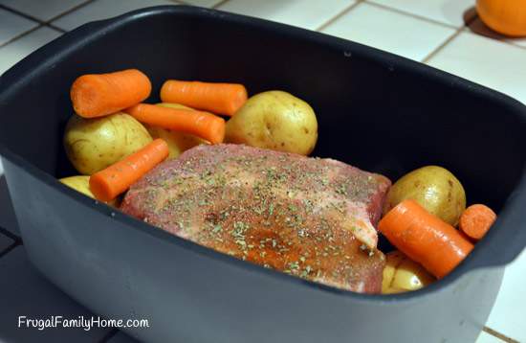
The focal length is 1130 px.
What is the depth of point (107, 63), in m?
0.919
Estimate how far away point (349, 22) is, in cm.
116.4
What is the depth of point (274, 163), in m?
0.861
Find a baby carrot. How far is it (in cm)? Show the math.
Location: (181, 121)
Opposite edges: (125, 109), (224, 130)
Apparent size = √((224 - 125)² + (130 - 109)²) = 101 px
Physical size ≈ 8.2 cm
Distance from the camera = focal length · physical size / apparent size = 1130 · 8.2 / 101 = 91.7 cm
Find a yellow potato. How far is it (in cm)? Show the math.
Location: (274, 124)
Opposite edges: (229, 121), (317, 126)
Apparent size = √((317 - 229)² + (126 - 121)²) = 88 px
Physical size ≈ 7.1 cm
Distance from the camera = focal length · physical size / apparent size = 1130 · 7.1 / 88 = 91.2 cm
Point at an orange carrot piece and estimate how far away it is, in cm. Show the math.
Location: (425, 238)
Opposite edges: (386, 214), (461, 261)
Apparent size = √((461 - 386)² + (261 - 214)²) = 89 px
Physical size ≈ 6.2 cm
Distance from the camera = focal length · physical size / apparent size = 1130 · 6.2 / 89 = 78.7 cm
